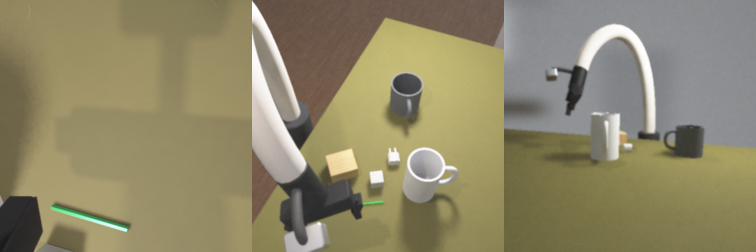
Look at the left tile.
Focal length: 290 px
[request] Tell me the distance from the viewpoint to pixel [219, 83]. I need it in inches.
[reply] 7.6 in
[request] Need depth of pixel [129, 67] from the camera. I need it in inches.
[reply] 8.4 in
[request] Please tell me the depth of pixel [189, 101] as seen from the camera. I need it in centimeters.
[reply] 20.1 cm
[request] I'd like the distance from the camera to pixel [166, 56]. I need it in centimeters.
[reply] 20.3 cm
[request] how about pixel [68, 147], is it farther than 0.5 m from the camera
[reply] no
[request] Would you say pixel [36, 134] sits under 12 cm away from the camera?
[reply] no
